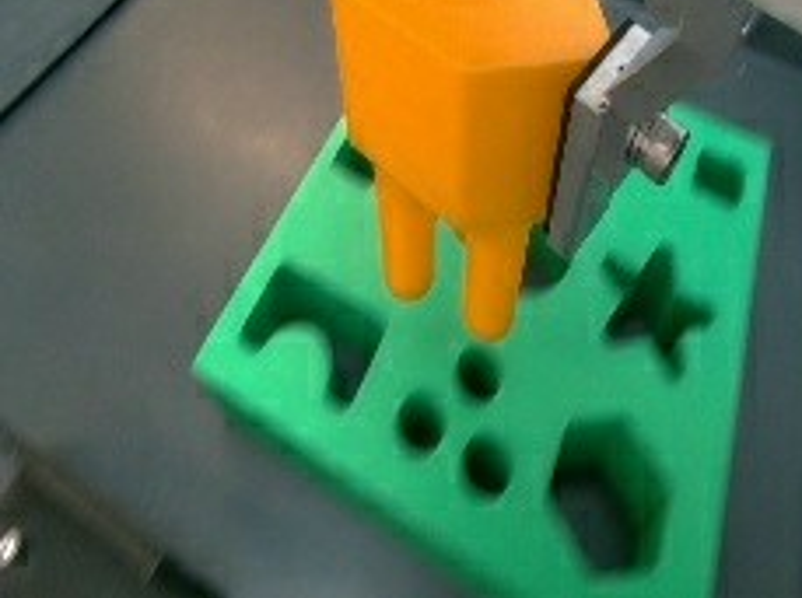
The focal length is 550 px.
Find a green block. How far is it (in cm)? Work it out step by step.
Position in the image: (572, 470)
Endpoints: (211, 334), (735, 404)
Size in the image = sqrt((735 - 211)**2 + (404 - 334)**2) = 529 px
Actual size ~ 24.2 cm
Depth = focal length * actual size / size in the image = 550 * 24.2 / 529 = 25.2 cm
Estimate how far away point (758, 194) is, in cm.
29.7
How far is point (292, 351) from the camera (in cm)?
25.3
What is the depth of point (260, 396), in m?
0.24
